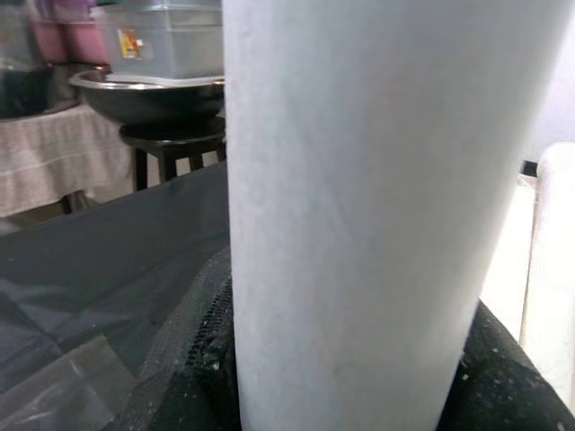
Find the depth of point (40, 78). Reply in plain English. Estimated at 36.9 inches.
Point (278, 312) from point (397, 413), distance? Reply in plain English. Straight line: 1.0 inches.
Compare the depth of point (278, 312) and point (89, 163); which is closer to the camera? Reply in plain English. Point (278, 312) is closer to the camera.
